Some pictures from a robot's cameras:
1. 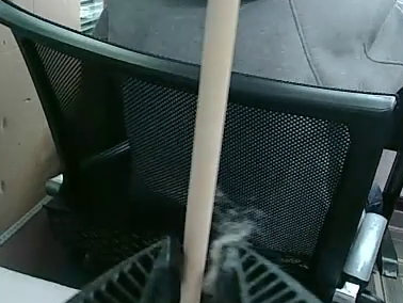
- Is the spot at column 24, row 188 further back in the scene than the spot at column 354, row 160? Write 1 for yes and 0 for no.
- 1
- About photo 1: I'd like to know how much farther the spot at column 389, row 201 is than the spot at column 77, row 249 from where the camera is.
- 104cm.
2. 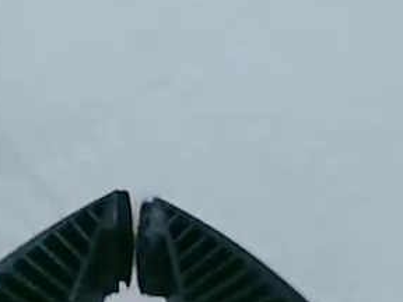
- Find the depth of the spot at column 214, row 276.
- 11cm.
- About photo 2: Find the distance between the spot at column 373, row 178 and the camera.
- 24cm.
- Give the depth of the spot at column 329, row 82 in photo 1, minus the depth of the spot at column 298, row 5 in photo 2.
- 37cm.
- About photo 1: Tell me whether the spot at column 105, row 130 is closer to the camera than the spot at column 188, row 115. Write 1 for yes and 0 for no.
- 0
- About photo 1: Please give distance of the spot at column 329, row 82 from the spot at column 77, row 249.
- 47cm.
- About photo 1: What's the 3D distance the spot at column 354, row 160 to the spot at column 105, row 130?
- 36cm.
